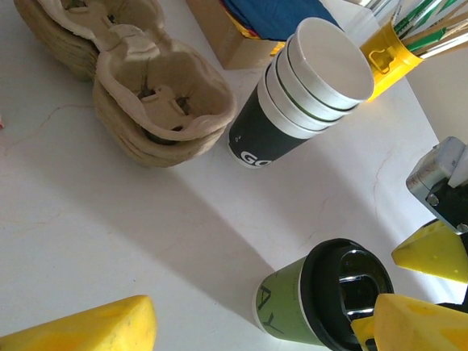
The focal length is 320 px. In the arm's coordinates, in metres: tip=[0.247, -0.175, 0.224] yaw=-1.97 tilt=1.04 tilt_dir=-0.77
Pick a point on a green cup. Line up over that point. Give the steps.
Green cup: at (309, 302)
Spot straight below the gripper: (128, 342)
Error right in the picture ≈ 0.102 m
Error up in the picture ≈ 0.024 m
Picture right, in the arm's axes = (cos(yaw), sin(yaw)) = (cos(-1.97), sin(-1.97)) = (-0.389, -0.921)
Picture up, in the arm's axes = (-sin(yaw), cos(yaw)) = (0.921, -0.389)
Move = error right × picture right + error up × picture up = 0.102 × (-0.389, -0.921) + 0.024 × (0.921, -0.389) = (-0.018, -0.103) m
Target = tip + move = (0.247, -0.175) + (-0.018, -0.103) = (0.229, -0.278) m
Distance to move = √((-0.018)² + (-0.103)²) = 0.105 m
Lined up before the move (within 0.02 m)? 0.105 ≥ 0.02, so no
